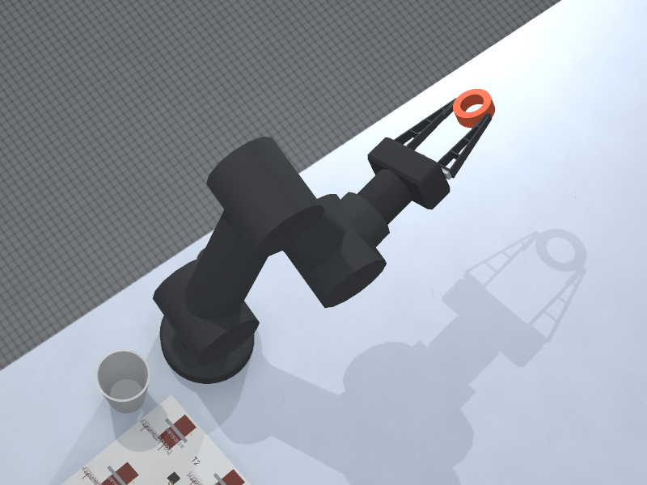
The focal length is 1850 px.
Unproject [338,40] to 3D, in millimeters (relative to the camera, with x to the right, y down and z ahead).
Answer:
(28, -379, 3470)

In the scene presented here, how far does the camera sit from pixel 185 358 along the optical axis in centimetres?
252.6

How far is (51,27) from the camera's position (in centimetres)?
345.4

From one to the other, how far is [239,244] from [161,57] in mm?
1252

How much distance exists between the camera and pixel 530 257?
263.9 centimetres

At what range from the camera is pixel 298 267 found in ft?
7.676

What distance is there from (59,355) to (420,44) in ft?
3.905

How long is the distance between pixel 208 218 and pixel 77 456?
2.937 ft

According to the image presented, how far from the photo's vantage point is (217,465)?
249.8cm

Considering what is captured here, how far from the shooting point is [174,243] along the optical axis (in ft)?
10.852

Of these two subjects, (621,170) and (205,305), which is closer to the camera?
(205,305)

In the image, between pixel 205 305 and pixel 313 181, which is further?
pixel 313 181

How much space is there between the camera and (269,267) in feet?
8.586

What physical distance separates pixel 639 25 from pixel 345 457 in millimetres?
804

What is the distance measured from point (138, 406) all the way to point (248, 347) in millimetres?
169

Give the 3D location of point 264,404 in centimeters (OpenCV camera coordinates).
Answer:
(-8.2, 22.2, 254.3)

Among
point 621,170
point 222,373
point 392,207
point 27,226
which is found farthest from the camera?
point 27,226

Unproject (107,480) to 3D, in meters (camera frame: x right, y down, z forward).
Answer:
(-0.290, 0.319, 2.485)

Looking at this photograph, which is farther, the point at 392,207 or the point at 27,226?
the point at 27,226

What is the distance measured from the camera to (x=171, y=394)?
253.3cm

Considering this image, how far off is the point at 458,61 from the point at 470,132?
1.086 metres

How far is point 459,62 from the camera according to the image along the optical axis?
346.3 cm

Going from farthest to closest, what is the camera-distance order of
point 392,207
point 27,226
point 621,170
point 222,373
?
point 27,226, point 621,170, point 222,373, point 392,207
